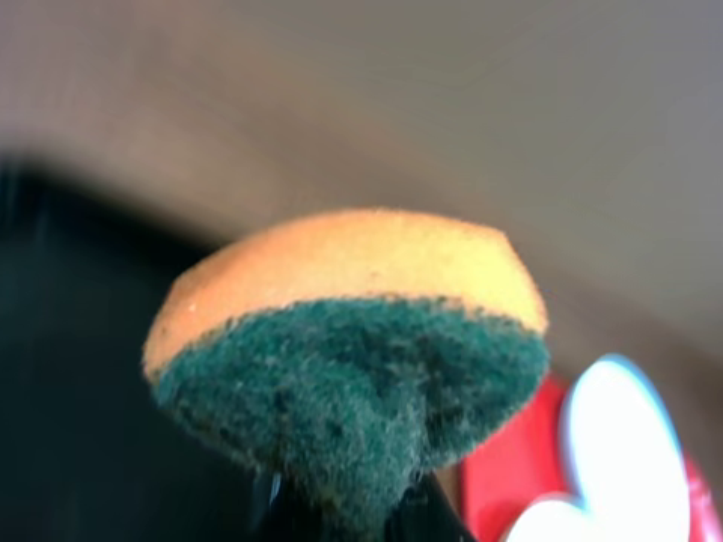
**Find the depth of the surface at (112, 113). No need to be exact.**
About 301 millimetres.

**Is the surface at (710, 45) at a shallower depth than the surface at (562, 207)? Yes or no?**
Yes

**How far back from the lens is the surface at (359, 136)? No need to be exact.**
I'd say 464 millimetres.

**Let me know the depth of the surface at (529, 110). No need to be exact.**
463 millimetres.

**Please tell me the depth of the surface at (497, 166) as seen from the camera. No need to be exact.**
It's about 521 millimetres away.

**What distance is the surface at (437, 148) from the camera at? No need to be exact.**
It's 505 millimetres away.

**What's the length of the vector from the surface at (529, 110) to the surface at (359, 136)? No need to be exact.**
Around 164 millimetres, point to point.

